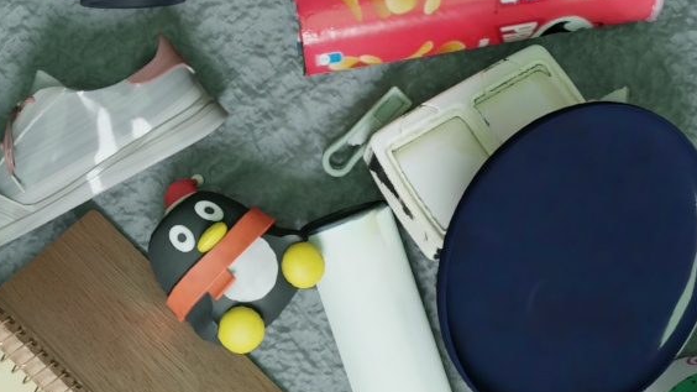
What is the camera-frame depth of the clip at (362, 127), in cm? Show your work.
Edge pixels: (325, 172), (406, 95)
Physical size across the line of sight ≈ 7.7 cm
Size in pixels = √((406 - 325)² + (172 - 95)²) = 112 px
Focal length ≈ 1130 px
Depth = focal length × physical size / size in pixels = 1130 × 7.7 / 112 = 77.7 cm
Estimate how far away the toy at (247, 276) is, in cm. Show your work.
Edge pixels: (163, 197), (315, 285)
Physical size across the line of sight ≈ 11.9 cm
Size in pixels = √((315 - 163)² + (285 - 197)²) = 176 px
Depth = focal length × physical size / size in pixels = 1130 × 11.9 / 176 = 76.4 cm
